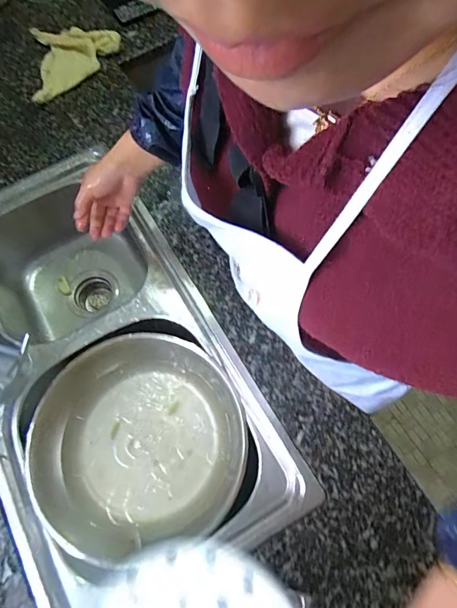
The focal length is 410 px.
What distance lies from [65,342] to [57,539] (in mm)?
267

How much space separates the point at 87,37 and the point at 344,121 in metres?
0.871

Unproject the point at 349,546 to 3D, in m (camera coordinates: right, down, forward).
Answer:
(0.149, 0.299, 0.506)

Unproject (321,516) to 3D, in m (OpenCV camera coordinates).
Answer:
(0.117, 0.268, 0.519)

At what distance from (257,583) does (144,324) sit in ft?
1.319

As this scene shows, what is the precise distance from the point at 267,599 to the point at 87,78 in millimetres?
884

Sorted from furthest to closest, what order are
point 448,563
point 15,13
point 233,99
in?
point 15,13, point 448,563, point 233,99

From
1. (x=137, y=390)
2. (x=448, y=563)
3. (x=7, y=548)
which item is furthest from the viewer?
(x=137, y=390)

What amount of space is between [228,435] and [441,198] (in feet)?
1.771

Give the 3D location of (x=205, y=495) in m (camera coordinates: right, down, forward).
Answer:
(-0.033, 0.280, 0.601)

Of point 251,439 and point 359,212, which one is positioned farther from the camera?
point 251,439

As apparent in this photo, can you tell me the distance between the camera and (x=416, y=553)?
1.634 ft

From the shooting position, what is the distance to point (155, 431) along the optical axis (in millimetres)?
645

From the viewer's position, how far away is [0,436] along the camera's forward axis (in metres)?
0.581

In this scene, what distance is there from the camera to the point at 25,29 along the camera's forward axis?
34.05 inches

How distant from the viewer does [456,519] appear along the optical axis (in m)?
0.319

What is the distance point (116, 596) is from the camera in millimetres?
343

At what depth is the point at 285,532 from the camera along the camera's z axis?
51.5cm

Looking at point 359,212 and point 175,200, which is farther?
point 175,200

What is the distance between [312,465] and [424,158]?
47.1 centimetres

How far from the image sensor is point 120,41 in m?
0.827

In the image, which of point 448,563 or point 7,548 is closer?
point 448,563

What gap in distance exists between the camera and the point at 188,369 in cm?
67.3
